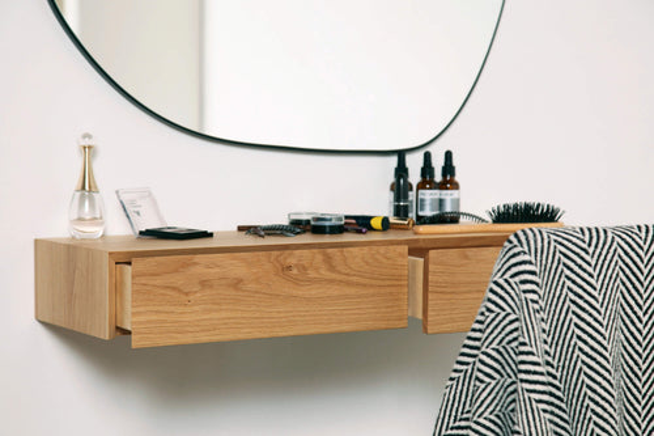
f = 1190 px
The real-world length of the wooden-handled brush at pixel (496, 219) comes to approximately 0.2 metres.
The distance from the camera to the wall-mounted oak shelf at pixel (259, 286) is 1.5 metres.
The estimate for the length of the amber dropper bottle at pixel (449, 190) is 0.1 metres.
